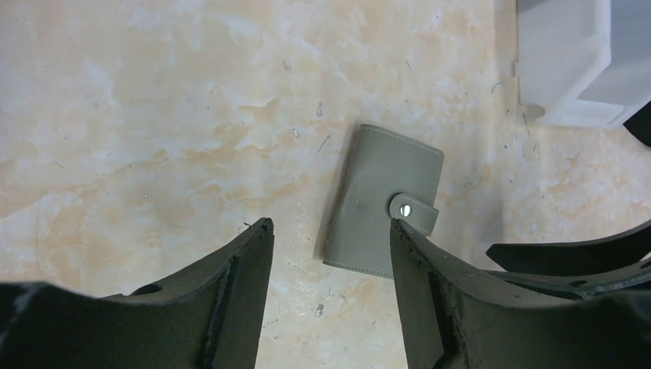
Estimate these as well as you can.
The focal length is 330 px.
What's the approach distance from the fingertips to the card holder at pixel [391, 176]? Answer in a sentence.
Moving straight along its axis, the tool tip reaches the level of the card holder at pixel [391, 176] after 8.1 cm.
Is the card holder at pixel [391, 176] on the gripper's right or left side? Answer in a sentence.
The card holder at pixel [391, 176] lies to the gripper's right.
